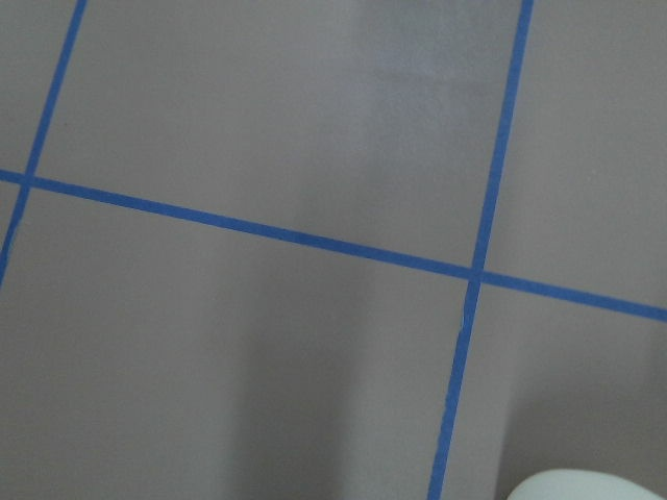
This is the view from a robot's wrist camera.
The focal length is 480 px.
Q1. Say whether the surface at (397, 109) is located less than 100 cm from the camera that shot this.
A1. Yes.

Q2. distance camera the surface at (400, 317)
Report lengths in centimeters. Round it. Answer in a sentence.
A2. The range from the camera to the surface at (400, 317) is 39 cm.

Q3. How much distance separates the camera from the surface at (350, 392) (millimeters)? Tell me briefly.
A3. The surface at (350, 392) sits 390 mm from the camera.

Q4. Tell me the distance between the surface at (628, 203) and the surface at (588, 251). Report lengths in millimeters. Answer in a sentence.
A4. The actual distance between the surface at (628, 203) and the surface at (588, 251) is close to 52 mm.

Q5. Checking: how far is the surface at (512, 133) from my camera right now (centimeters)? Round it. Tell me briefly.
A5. The surface at (512, 133) is at a depth of 41 cm.

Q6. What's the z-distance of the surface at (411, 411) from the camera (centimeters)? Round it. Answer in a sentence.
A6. The distance from the camera to the surface at (411, 411) is 38 cm.

